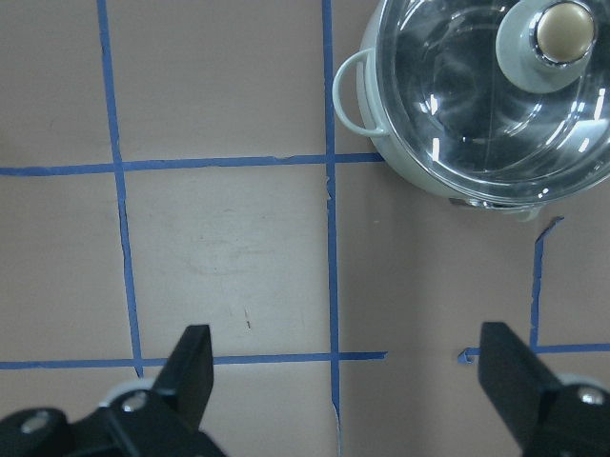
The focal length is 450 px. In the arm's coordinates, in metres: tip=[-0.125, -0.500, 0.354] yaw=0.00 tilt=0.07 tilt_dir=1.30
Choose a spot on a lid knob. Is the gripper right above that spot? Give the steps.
Lid knob: pixel (566, 26)
Where the gripper would land: (324, 217)
Gap right in the image ~ 0.156 m
Gap up in the image ~ 0.148 m
Image right, in the arm's axes = (cos(yaw), sin(yaw)) = (cos(0.00), sin(0.00)) = (1.000, 0.000)
Image up, in the arm's axes = (-sin(yaw), cos(yaw)) = (0.000, 1.000)
Move = gap right * image right + gap up * image up = 0.156 * (1.000, 0.000) + 0.148 * (0.000, 1.000) = (0.156, 0.148) m
New position = tip + move = (-0.125, -0.500) + (0.156, 0.148) = (0.031, -0.352) m
Distance to move = sqrt(0.156**2 + 0.148**2) = 0.215 m
Lined up (within 0.02 m)? 0.215 >= 0.02, so no
